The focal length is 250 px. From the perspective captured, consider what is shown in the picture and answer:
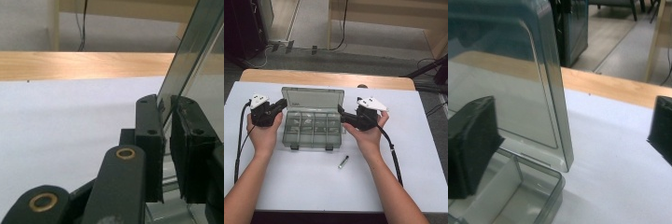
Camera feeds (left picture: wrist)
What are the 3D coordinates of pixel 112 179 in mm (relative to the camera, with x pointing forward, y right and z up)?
(62, 0, -17)

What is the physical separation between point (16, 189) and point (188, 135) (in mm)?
144

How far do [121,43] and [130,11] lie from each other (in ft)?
1.58

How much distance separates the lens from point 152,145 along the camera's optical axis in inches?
3.06

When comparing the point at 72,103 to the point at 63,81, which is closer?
the point at 72,103

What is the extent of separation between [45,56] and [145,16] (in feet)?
4.34

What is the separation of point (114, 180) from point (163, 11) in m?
1.64

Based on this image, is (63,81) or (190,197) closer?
(190,197)

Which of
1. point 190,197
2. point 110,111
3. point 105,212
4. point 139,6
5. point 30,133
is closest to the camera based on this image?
point 105,212

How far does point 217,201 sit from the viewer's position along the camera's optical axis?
0.07 meters

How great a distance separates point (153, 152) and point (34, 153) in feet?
0.48

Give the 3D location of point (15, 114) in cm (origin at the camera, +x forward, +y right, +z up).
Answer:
(23.2, -8.6, -0.3)

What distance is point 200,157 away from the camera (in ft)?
0.24

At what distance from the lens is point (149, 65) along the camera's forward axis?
1.270 feet

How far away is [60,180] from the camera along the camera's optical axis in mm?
186

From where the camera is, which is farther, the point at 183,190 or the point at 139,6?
the point at 139,6

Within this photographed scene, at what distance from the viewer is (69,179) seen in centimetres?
18.8

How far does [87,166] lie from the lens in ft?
0.65

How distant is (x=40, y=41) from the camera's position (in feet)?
6.14

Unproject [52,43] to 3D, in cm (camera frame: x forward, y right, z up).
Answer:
(162.5, -37.5, 43.9)

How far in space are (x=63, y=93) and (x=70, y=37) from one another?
1730 mm

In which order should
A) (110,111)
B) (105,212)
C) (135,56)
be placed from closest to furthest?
(105,212) < (110,111) < (135,56)

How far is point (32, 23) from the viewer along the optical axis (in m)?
2.08
